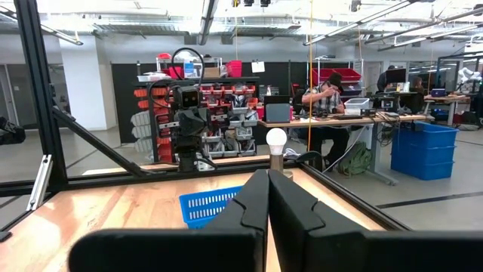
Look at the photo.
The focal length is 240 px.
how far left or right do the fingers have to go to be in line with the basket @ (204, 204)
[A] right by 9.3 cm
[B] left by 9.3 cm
[B]
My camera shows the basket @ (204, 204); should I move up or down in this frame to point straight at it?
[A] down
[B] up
[A]
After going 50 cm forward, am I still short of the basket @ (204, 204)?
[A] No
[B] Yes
[A]
